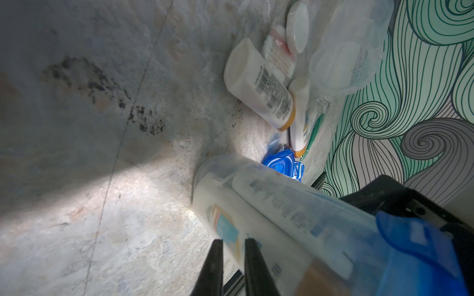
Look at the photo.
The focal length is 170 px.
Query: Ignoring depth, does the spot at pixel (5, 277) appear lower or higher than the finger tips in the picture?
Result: In the picture, the spot at pixel (5, 277) appears lower than the finger tips.
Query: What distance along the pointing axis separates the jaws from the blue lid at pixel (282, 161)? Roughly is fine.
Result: Something like 16 cm.
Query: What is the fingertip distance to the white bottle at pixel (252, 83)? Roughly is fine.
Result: My estimate: 11 cm.
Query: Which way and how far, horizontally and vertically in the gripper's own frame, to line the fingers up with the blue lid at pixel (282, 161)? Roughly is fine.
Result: To line the gripper up with the blue lid at pixel (282, 161) in its own frame, it should move 7 cm right and 4 cm down.
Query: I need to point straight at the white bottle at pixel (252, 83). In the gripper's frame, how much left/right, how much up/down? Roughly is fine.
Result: Move the gripper 2 cm right and 7 cm up.
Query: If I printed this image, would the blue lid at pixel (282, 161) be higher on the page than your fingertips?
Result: Yes.
